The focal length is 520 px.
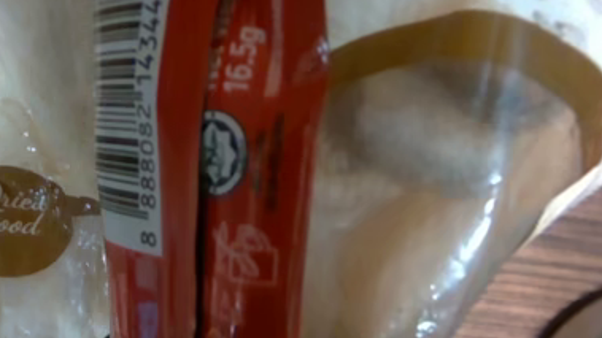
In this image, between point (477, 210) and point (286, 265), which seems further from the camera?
point (477, 210)

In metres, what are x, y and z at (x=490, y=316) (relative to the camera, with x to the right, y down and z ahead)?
(0.060, 0.048, 0.174)

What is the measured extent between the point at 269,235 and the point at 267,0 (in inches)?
1.15

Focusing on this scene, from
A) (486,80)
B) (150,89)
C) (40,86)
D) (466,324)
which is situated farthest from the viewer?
(466,324)

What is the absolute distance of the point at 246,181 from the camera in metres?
0.064

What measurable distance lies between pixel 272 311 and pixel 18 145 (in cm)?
8.8

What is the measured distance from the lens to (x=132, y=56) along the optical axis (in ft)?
0.208

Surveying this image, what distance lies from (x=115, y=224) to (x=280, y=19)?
3.3 cm

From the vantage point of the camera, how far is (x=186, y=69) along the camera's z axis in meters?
0.062

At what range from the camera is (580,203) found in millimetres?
168

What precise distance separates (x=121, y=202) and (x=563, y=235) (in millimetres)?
150

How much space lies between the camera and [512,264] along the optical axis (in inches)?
6.67

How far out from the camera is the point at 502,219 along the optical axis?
165 millimetres

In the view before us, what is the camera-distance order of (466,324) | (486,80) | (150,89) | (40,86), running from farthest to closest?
(466,324) → (486,80) → (40,86) → (150,89)

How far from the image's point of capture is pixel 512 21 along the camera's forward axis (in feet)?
0.486

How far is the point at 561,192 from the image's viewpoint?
166 millimetres

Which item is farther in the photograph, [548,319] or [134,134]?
[548,319]

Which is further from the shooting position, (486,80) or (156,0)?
(486,80)

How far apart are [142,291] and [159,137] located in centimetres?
1.9

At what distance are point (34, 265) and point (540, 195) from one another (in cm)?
14.6

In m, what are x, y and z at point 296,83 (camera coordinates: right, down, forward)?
(-0.001, -0.011, 0.065)

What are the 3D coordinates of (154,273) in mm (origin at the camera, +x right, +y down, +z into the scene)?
(-18, 13, 62)

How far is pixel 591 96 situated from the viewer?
16.0 cm
